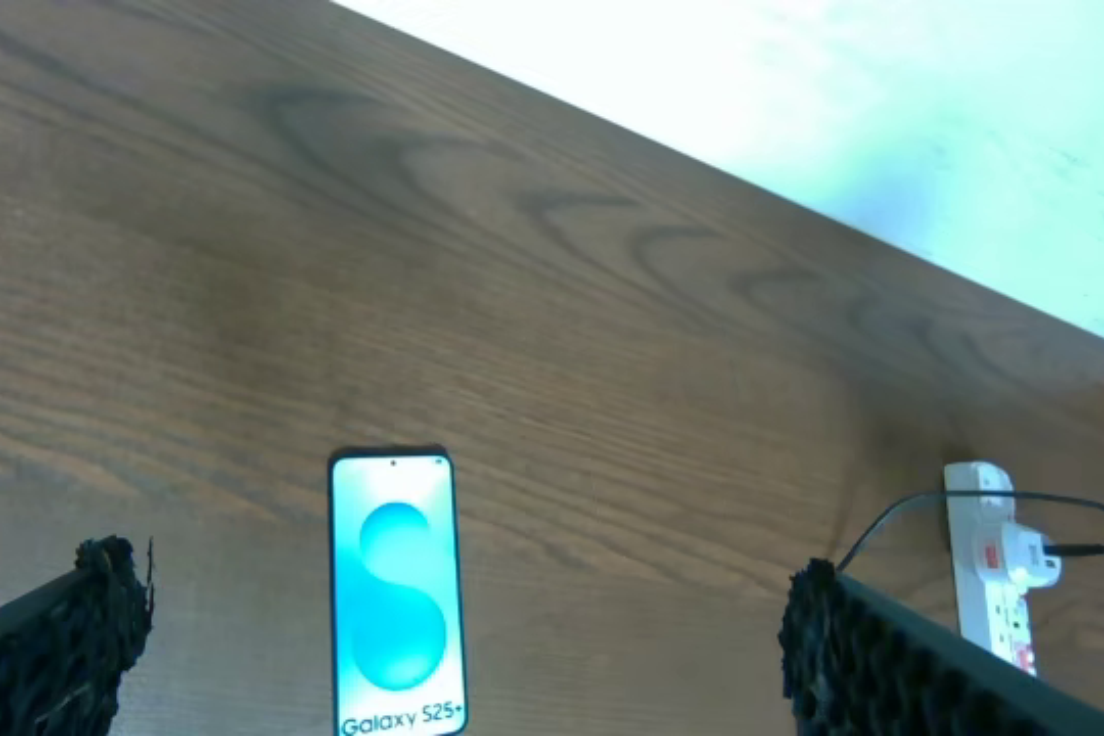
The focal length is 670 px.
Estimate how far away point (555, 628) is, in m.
0.41
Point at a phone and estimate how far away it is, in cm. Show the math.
Location: (393, 544)
Edges: (331, 593), (460, 590)
Apparent size = sqrt((460 - 331)**2 + (593 - 590)**2) = 129 px
Actual size ~ 7.4 cm
Distance = focal length * actual size / apparent size = 670 * 7.4 / 129 = 38.4 cm
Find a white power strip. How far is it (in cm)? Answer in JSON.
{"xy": [994, 624], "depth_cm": 53.9}
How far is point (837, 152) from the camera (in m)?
0.54
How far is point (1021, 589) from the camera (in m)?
0.55
